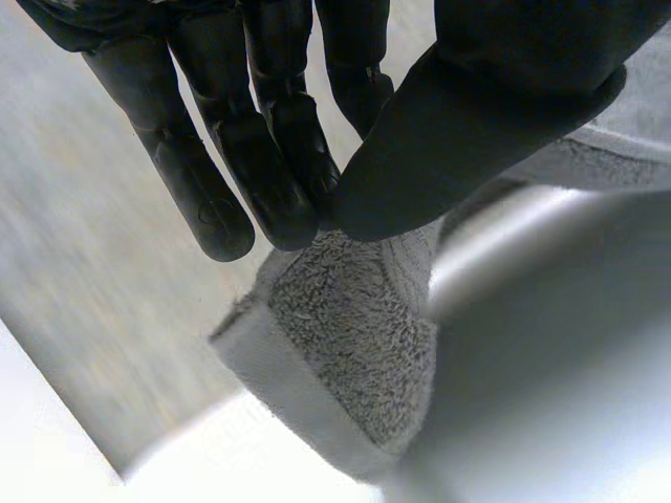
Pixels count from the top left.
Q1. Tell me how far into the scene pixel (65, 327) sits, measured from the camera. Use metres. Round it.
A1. Its depth is about 0.53 m.

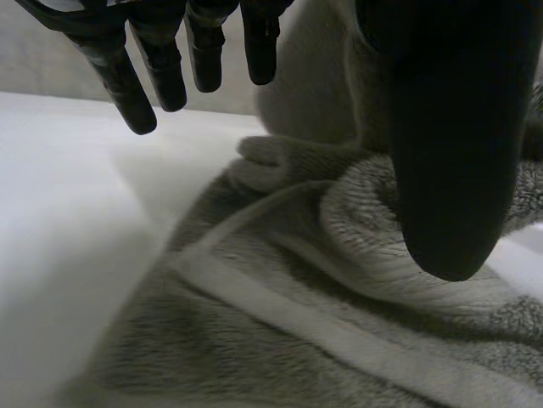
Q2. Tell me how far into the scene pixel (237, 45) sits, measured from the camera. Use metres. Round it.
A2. Its depth is about 0.72 m.

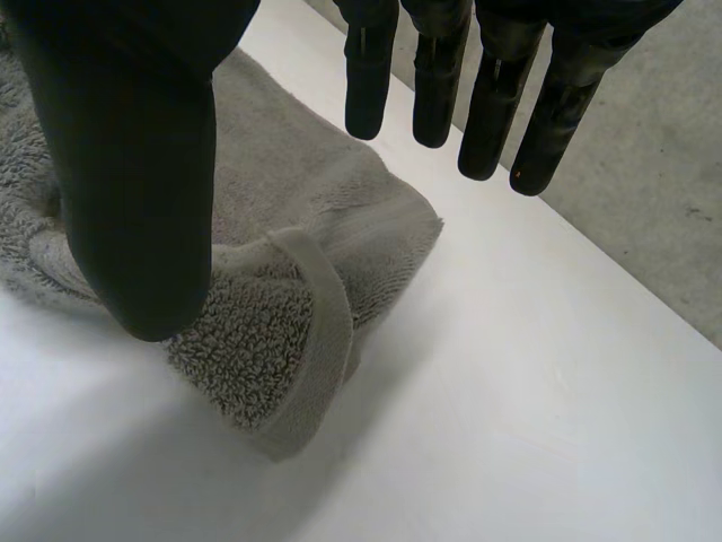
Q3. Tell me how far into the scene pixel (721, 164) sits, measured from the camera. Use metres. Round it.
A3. Its depth is about 0.52 m.

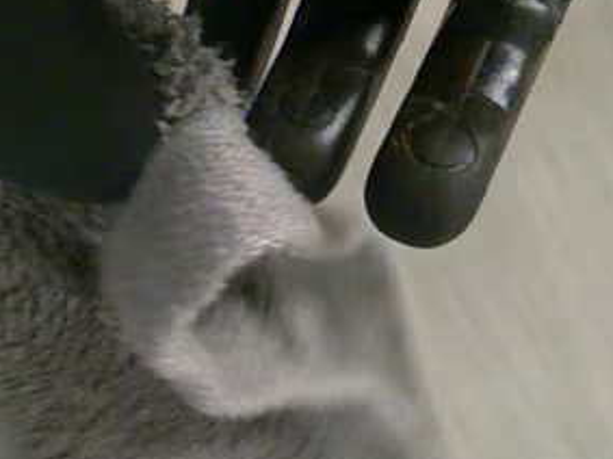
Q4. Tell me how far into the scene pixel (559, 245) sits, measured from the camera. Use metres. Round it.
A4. Its depth is about 0.62 m.

